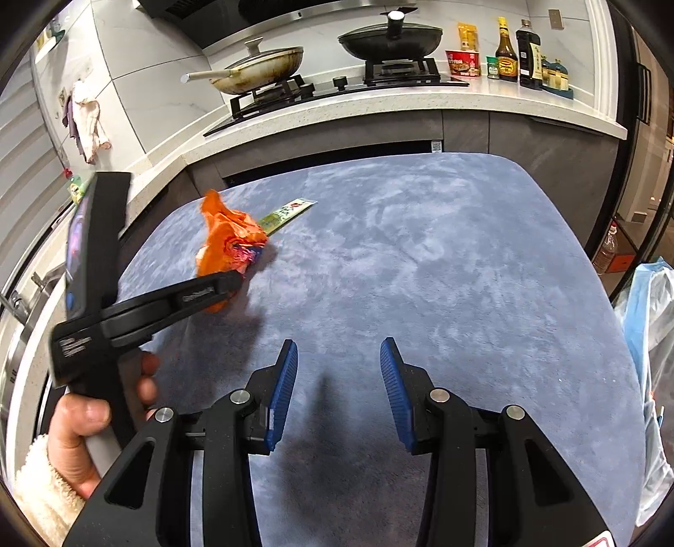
- Estimate the distance from the camera to pixel (332,304). Report lengths in inches. No need to be exact.
- About 8 inches from the camera.
- So how far is pixel (138,217) from pixel (272,360)? Report lengths in inches. No need to be exact.
- Close to 21 inches.
- Nearer to camera: pixel (273,426), or pixel (272,360)?
- It looks like pixel (273,426) is nearer.
- Given 5.2 inches, is pixel (160,347) nearer the camera than that? Reply YES or NO.
- NO.
- distance from camera to pixel (479,84)? Report lengths in inches. No need to be exact.
- I'd say 19 inches.
- What's the camera's distance to pixel (138,217)? Report lengths in inches. No need to be exact.
- Roughly 18 inches from the viewpoint.
- From where this photo was taken, how far away is pixel (195,294)? Report lengths in inches. No need to be exact.
- Close to 5 inches.
- Straight-line distance, pixel (195,294) to pixel (273,426)? Report lengths in inches. No need to be exact.
- Looks like 4 inches.
